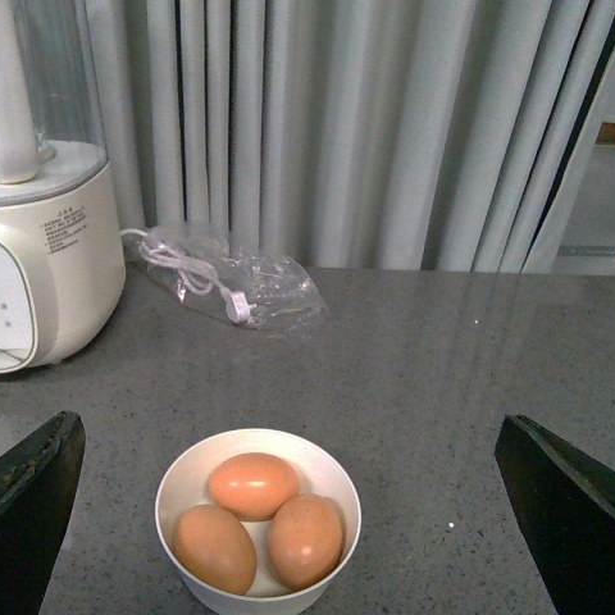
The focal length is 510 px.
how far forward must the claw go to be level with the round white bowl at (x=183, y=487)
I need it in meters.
Along the tool axis, the round white bowl at (x=183, y=487) sits beyond the tool tip by 0.147 meters.
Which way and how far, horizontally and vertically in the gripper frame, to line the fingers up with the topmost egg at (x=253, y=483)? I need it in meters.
In the end effector's frame, pointing the fingers straight at the topmost egg at (x=253, y=483) calls for a shift of 0.001 meters left and 0.178 meters down.
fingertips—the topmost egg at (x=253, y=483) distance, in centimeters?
The distance from the fingertips to the topmost egg at (x=253, y=483) is 22.9 centimeters.
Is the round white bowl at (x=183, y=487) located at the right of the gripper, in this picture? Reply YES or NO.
NO
